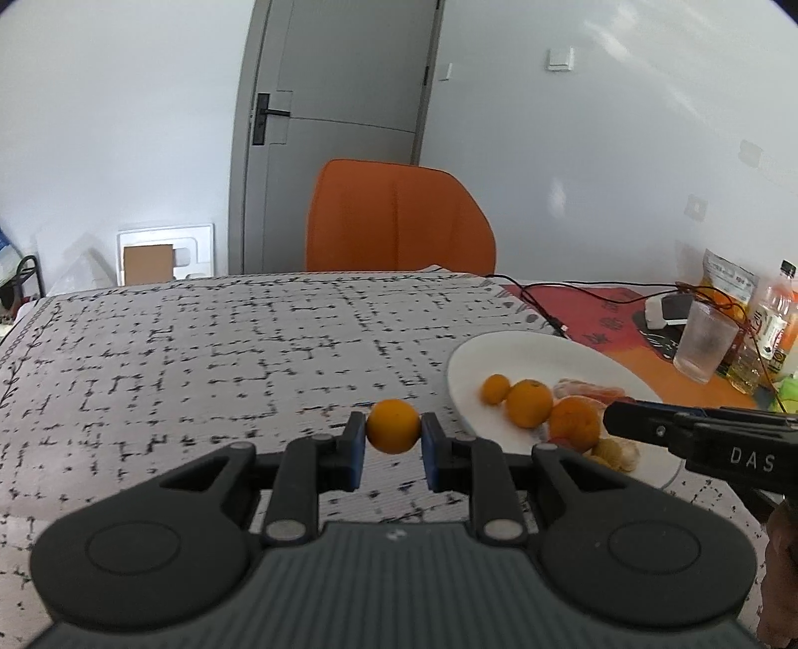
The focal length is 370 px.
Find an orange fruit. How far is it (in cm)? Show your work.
Location: (392, 424)
Endpoints: (393, 399), (393, 454)
Apparent span = 454 - 399 = 55 px
Physical span ≈ 2.1 cm
Depth = focal length * physical span / apparent span = 370 * 2.1 / 55 = 14.1 cm
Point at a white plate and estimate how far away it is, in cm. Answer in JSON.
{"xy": [516, 354], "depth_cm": 33.0}
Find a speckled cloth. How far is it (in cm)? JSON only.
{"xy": [120, 386], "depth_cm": 23.4}
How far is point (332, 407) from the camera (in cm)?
26.8
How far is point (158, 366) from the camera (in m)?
0.268
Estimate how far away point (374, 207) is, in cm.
76.1
